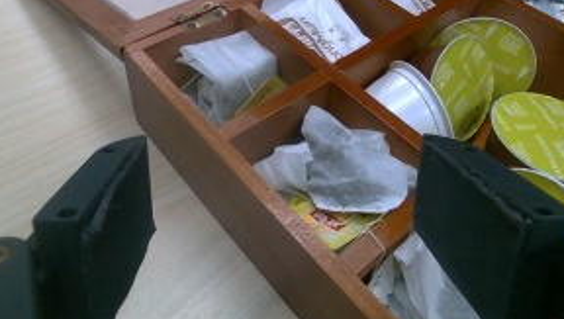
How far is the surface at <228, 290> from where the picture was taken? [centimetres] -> 17.6cm.
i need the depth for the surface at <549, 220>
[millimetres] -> 69mm.
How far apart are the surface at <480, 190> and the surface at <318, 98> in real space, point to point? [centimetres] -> 11.1cm.
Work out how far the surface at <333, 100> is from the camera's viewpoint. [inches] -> 7.3in.
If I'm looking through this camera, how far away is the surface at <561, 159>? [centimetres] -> 18.9cm.
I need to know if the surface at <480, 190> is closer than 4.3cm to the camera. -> Nope.
